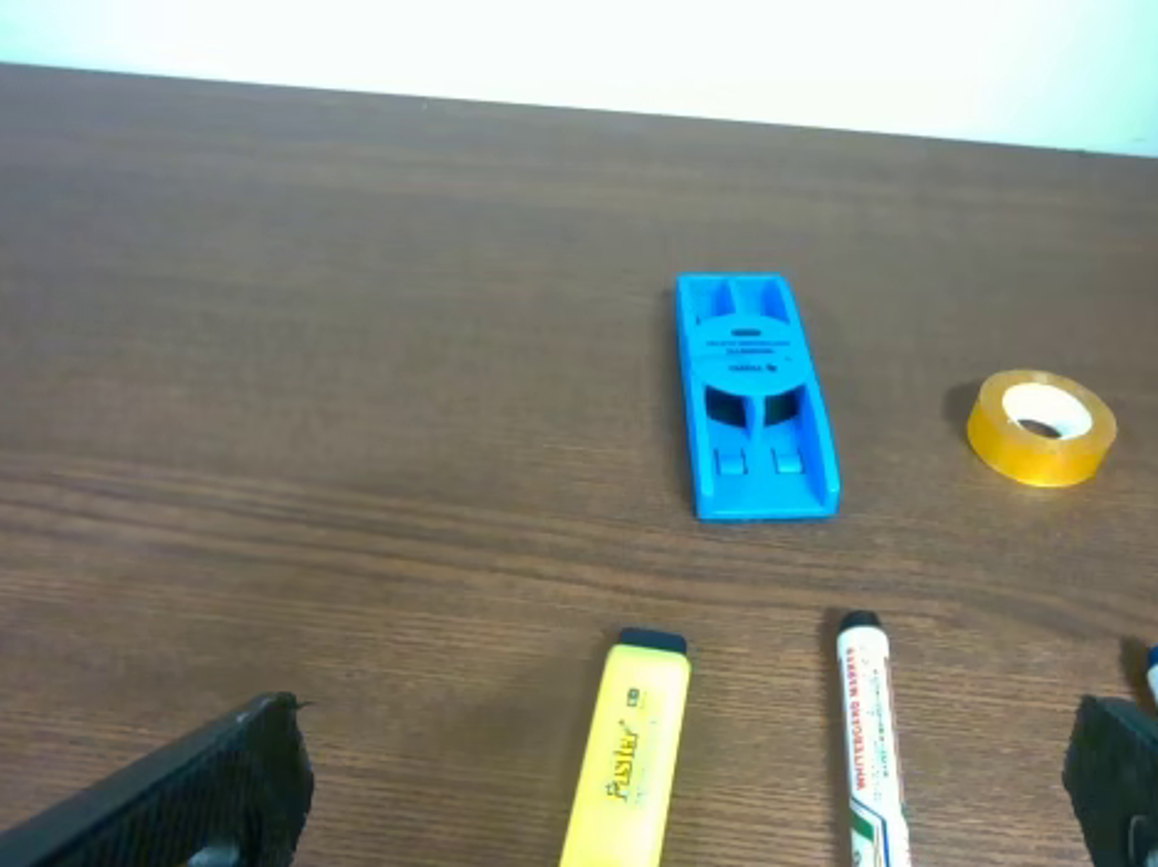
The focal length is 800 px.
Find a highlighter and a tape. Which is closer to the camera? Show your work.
Highlighter: pixel (623, 789), depth ~ 21.7 cm
Tape: pixel (1045, 428), depth ~ 33.8 cm
Comparison: 21.7 < 33.8
Answer: highlighter
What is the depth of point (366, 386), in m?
0.352
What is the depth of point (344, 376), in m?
0.355
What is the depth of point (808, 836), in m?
0.223
